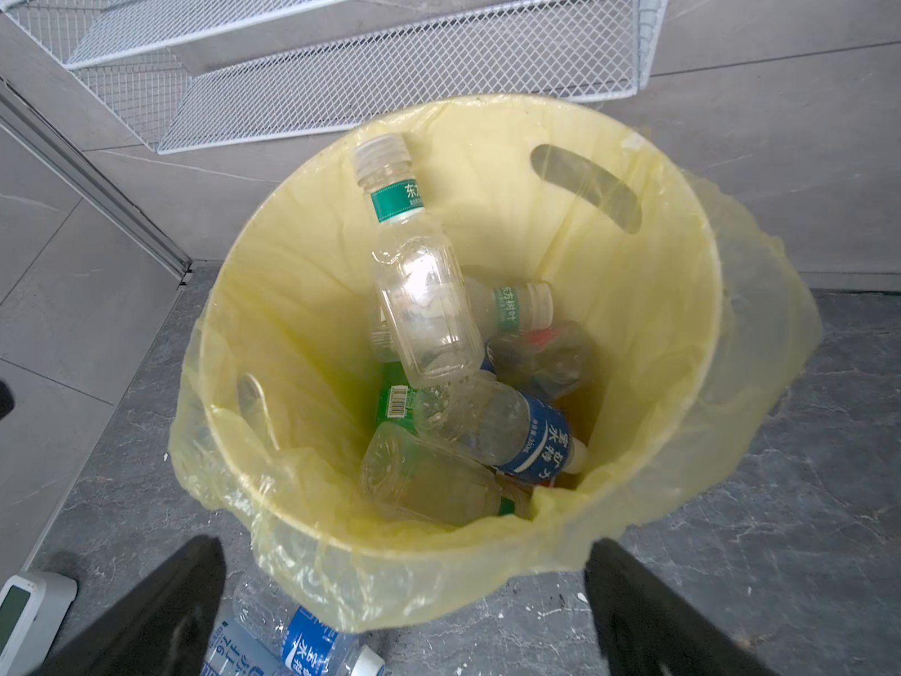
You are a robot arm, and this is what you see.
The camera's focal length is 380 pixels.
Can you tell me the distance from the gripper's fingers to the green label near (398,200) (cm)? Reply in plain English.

Straight-line range from the fingertips to the green label near (398,200): 21.1 cm.

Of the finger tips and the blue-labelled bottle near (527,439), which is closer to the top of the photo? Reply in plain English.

The blue-labelled bottle near (527,439) is closer to the top edge than the finger tips.

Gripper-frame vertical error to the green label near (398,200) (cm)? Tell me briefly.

Shift 5.1 cm up.

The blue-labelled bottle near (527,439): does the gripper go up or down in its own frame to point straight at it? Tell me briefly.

Go down.

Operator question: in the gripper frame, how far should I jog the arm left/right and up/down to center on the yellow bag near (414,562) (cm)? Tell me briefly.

Move 0.5 cm right and 3.7 cm down.

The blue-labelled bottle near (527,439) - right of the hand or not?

Yep.

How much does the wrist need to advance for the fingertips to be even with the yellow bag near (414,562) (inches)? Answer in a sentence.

The along-axis distance from the fingertips to the yellow bag near (414,562) works out to 0.9 in.

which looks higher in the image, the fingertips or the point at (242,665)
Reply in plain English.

The fingertips are higher in the image.

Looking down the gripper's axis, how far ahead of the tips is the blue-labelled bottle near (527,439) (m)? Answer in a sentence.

Ignoring sideways offset, the blue-labelled bottle near (527,439) is ahead of the fingertips along the gripper's pointing direction by 0.163 m.

